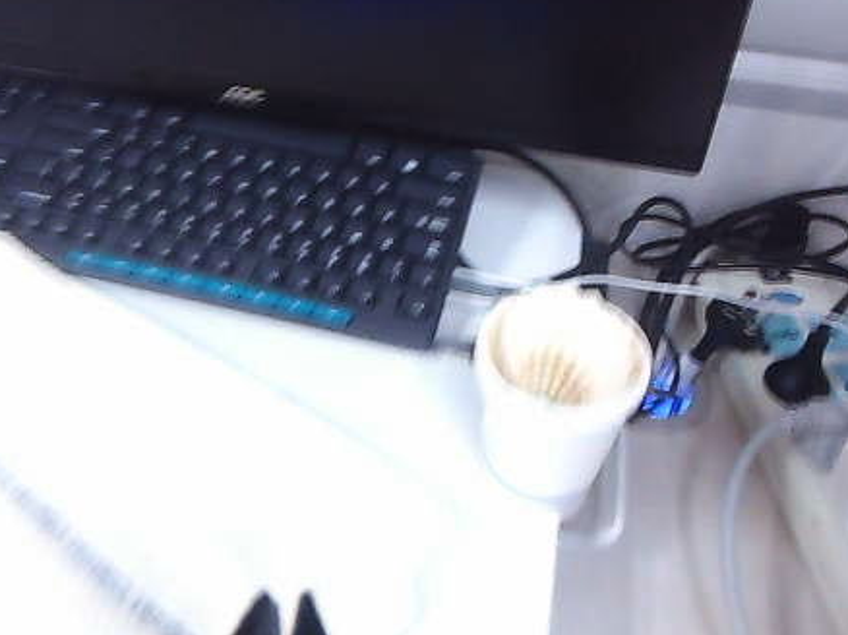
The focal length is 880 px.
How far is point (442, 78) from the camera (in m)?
0.49
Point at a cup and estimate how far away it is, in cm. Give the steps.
Pixel: (562, 359)
Edges: (496, 475), (599, 295)
Span in pixels = √((599 - 496)² + (475 - 295)²) = 207 px
Physical span ≈ 10.1 cm
Depth = focal length · physical span / span in pixels = 880 · 10.1 / 207 = 42.9 cm
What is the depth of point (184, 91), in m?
0.56
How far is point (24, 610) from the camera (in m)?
0.38
